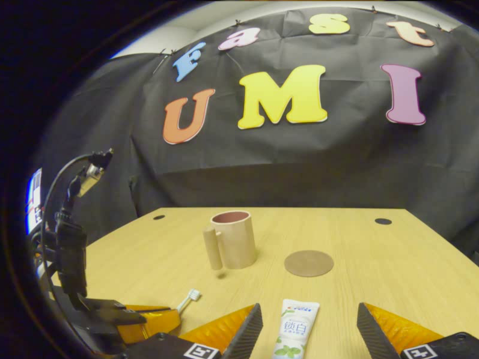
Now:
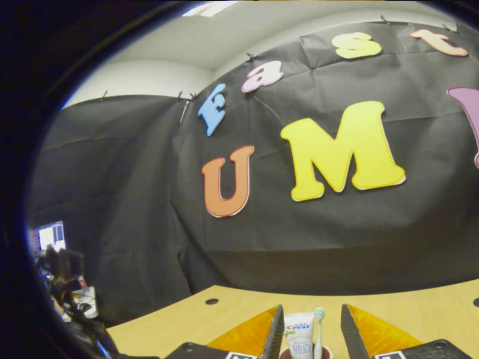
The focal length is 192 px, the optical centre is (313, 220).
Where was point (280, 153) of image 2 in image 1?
[235, 95]
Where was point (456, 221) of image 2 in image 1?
[362, 154]
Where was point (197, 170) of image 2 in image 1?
[161, 108]
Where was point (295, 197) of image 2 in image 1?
[240, 125]
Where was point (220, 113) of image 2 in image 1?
[193, 64]
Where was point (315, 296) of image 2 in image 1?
[246, 207]
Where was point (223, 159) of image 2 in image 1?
[186, 99]
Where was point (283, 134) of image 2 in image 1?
[241, 81]
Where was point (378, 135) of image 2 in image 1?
[314, 87]
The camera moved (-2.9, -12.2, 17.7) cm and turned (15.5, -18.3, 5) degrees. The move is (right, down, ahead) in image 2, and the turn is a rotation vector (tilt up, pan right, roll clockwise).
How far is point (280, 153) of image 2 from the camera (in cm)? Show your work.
Match in image 1: (235, 95)
Lens distortion: too large to triangulate
Depth by eye ≈ 62.4 cm
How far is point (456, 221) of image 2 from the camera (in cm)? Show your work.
Match in image 1: (362, 154)
Lens distortion: too large to triangulate
Depth by eye ≈ 40.0 cm
